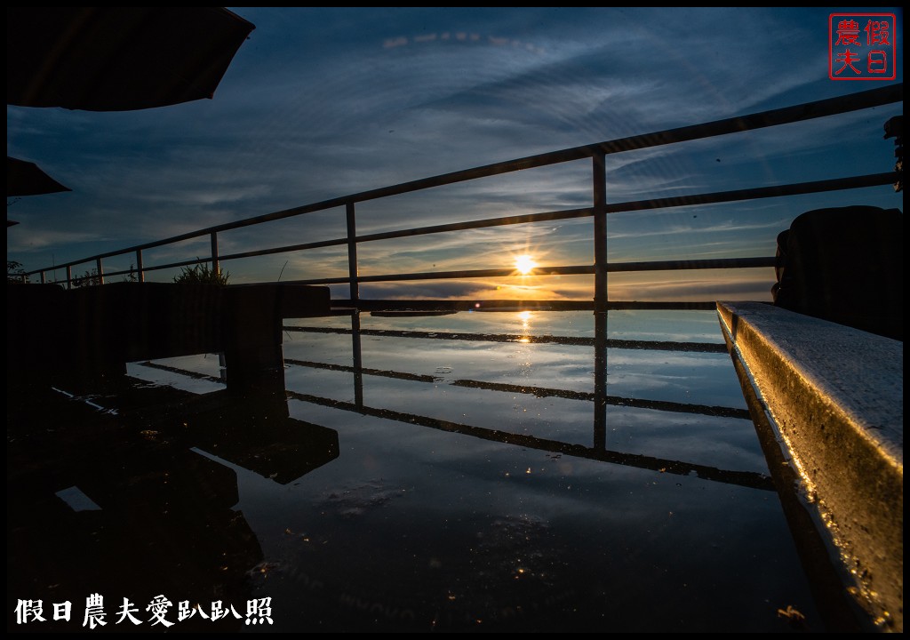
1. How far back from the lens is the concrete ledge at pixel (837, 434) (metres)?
That's 0.918 metres.
